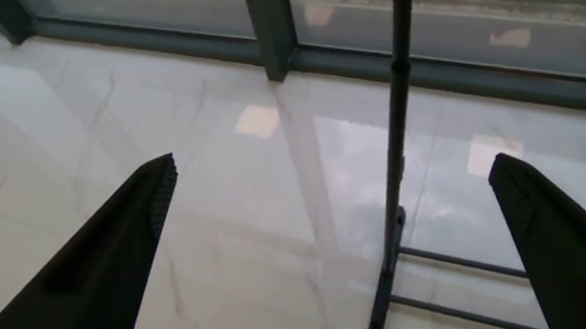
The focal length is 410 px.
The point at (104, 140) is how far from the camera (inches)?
60.8 in
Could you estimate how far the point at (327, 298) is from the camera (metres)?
1.092 m
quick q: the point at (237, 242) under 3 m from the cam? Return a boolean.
true
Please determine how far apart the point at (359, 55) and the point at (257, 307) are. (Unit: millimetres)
963 mm
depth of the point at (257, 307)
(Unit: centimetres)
110.6 cm
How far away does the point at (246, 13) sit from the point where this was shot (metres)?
1.565 m
